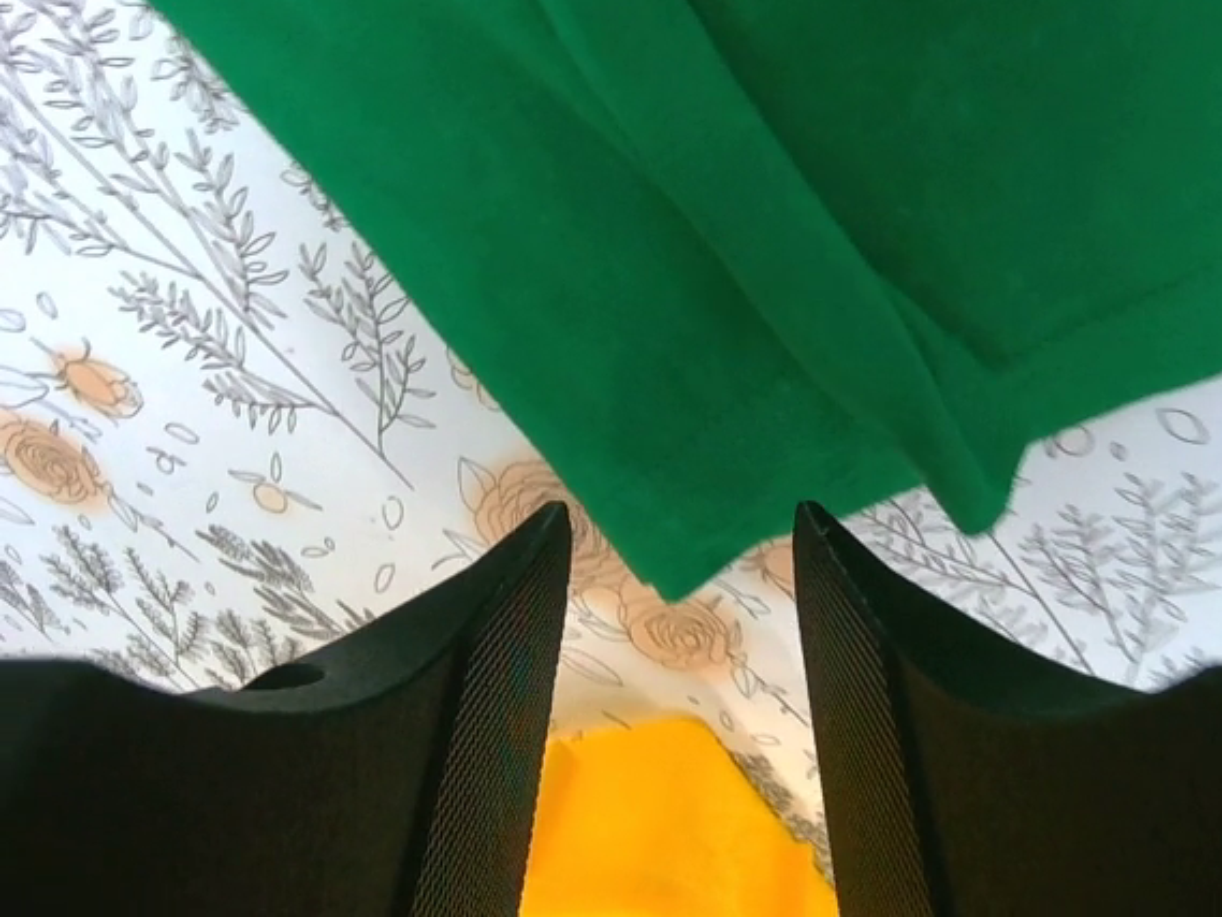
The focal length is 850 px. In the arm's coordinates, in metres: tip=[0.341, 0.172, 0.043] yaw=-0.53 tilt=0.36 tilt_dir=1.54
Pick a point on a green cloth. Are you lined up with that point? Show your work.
Green cloth: at (789, 192)
Spot straight below the gripper: (705, 434)
Gap right in the picture ≈ 0.014 m
Gap up in the picture ≈ 0.056 m
Picture right, in the arm's axes = (cos(yaw), sin(yaw)) = (cos(-0.53), sin(-0.53)) = (0.863, -0.506)
Picture up, in the arm's axes = (-sin(yaw), cos(yaw)) = (0.506, 0.863)
Move = gap right × picture right + gap up × picture up = 0.014 × (0.863, -0.506) + 0.056 × (0.506, 0.863) = (0.040, 0.041) m
New position = tip + move = (0.341, 0.172) + (0.040, 0.041) = (0.381, 0.213) m
Length of the move = √(0.040² + 0.041²) = 0.057 m
Lined up (within 0.02 m)? 0.057 ≥ 0.02, so no
